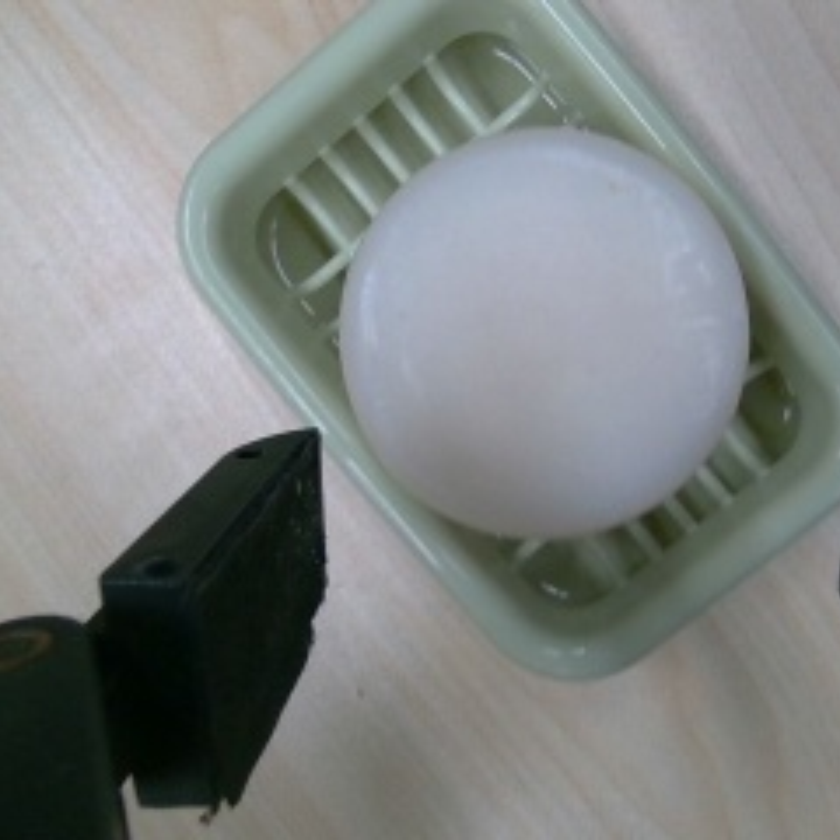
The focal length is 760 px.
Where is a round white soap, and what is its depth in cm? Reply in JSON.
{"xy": [547, 330], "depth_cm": 11.4}
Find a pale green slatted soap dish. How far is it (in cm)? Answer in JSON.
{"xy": [225, 187], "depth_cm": 13.5}
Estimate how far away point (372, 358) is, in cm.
11.7
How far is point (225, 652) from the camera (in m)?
0.070
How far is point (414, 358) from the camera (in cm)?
11.6
